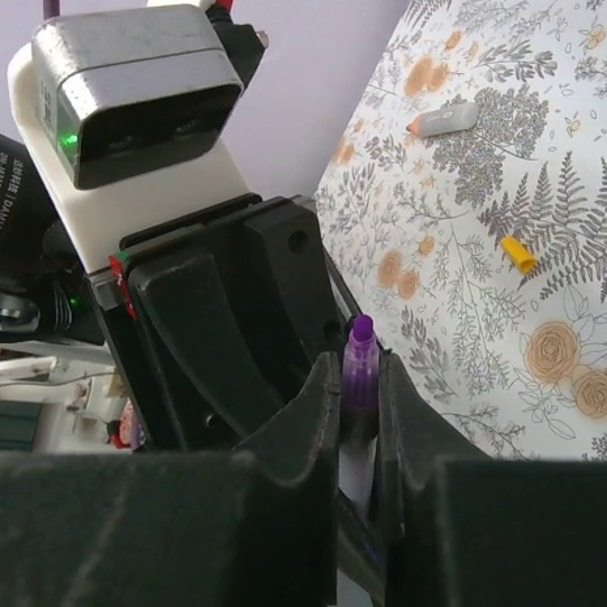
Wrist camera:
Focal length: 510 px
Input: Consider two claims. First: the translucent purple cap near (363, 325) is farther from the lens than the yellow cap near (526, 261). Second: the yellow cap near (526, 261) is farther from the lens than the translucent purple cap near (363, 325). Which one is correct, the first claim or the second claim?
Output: The second claim
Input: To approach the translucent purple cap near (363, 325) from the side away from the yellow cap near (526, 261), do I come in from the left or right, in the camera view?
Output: Left
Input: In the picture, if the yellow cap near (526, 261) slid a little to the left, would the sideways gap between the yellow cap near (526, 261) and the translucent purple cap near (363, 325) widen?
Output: No
